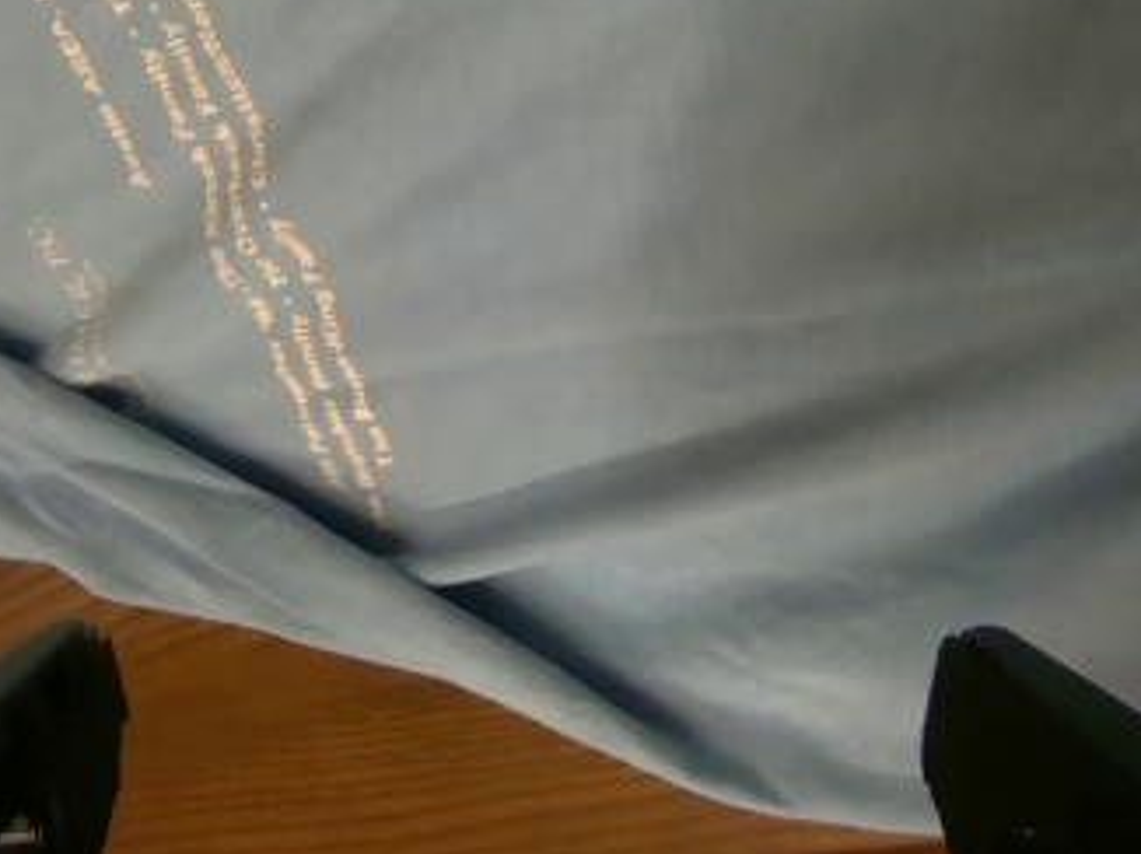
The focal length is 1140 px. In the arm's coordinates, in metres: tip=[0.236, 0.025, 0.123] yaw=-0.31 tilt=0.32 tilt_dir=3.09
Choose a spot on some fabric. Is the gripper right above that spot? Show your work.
Fabric: at (638, 173)
Where the gripper would land: (753, 116)
Gap right in the image ≈ -0.022 m
Gap up in the image ≈ -0.014 m
Image right, in the arm's axes = (cos(yaw), sin(yaw)) = (cos(-0.31), sin(-0.31)) = (0.952, -0.305)
Image up, in the arm's axes = (-sin(yaw), cos(yaw)) = (0.305, 0.952)
Move = gap right * image right + gap up * image up = -0.022 * (0.952, -0.305) + (-0.014) * (0.305, 0.952) = (-0.025, -0.007) m
Target = tip + move = (0.236, 0.025) + (-0.025, -0.007) = (0.211, 0.018) m
Length of the move = sqrt((-0.025)^2 + (-0.007)^2) = 0.026 m
Lined up (within 0.02 m)? 0.026 >= 0.02, so no
